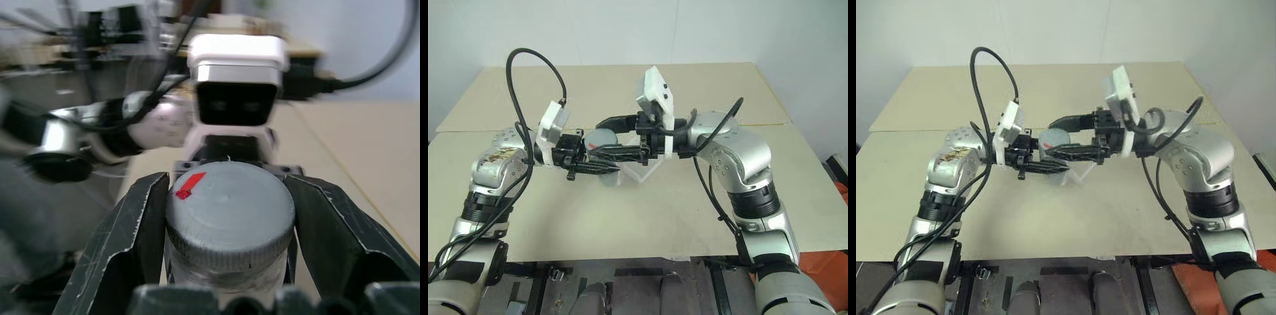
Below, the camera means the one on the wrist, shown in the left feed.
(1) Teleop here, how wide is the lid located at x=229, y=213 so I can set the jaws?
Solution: 4.2 cm
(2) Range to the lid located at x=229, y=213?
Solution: 8.7 cm
